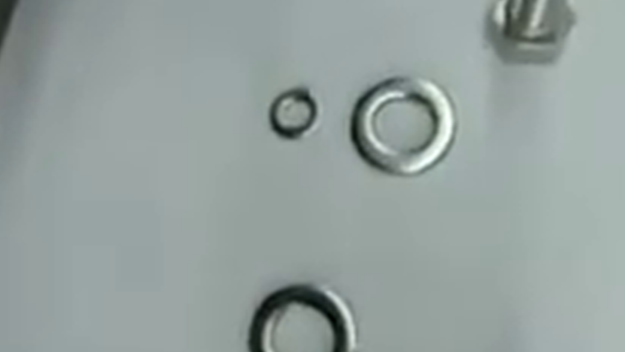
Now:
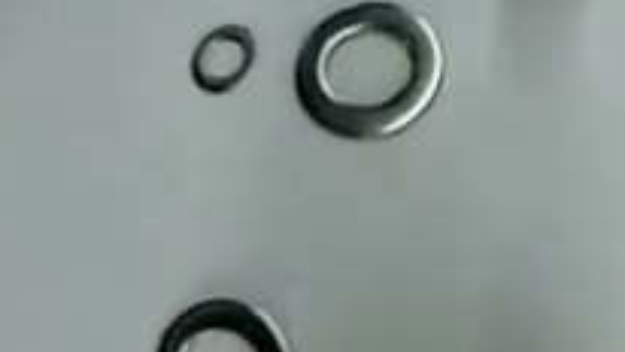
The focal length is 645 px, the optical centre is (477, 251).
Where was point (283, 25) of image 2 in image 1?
[338, 87]
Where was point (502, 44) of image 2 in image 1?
[493, 108]
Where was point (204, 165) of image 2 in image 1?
[282, 189]
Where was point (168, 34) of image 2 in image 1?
[242, 91]
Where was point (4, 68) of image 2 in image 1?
[99, 106]
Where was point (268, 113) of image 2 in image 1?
[329, 154]
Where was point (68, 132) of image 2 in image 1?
[165, 160]
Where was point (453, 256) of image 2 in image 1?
[463, 254]
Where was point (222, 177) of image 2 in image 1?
[297, 198]
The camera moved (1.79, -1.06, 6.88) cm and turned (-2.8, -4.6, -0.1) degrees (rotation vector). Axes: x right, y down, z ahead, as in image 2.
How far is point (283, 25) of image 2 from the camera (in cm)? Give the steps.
Match in image 1: (338, 87)
Lens distortion: too large to triangulate
Depth: about 15.4 cm
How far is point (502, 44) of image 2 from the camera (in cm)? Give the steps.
Match in image 1: (493, 108)
Lens distortion: too large to triangulate
Depth: about 15.3 cm
